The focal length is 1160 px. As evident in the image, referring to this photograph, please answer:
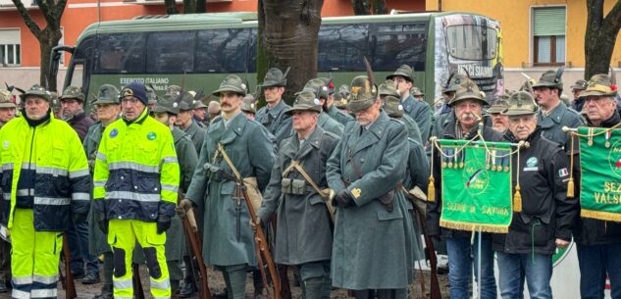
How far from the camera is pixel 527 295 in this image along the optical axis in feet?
32.8

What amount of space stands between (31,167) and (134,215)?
114cm

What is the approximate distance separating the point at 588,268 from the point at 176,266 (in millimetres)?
4112

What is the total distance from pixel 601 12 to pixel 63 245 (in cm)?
1535

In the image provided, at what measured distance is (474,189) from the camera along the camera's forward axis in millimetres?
9102

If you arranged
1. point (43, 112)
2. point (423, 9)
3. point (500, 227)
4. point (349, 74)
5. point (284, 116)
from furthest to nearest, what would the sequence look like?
1. point (423, 9)
2. point (349, 74)
3. point (284, 116)
4. point (43, 112)
5. point (500, 227)

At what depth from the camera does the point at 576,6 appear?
117 feet

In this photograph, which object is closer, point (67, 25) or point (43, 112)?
point (43, 112)

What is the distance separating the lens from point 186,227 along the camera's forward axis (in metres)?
11.1

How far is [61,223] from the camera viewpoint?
10234mm

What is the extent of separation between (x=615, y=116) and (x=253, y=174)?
11.0 ft

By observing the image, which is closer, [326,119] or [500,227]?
[500,227]

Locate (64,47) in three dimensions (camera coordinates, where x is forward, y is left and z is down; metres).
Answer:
(28.44, 6.05, -2.51)

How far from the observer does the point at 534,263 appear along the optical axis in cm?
864

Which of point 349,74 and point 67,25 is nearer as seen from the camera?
point 349,74

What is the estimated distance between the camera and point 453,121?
32.7 feet

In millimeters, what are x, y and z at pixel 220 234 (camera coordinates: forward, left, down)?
(10469, 817, 772)

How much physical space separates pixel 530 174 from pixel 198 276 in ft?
15.0

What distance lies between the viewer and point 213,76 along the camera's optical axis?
27.9m

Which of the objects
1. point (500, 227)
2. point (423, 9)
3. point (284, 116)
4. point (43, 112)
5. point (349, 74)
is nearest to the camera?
point (500, 227)

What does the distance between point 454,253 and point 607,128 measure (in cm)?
161

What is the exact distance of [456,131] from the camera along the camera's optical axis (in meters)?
9.69

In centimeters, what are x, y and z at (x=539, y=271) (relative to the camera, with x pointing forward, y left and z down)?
(864, -171, 91)
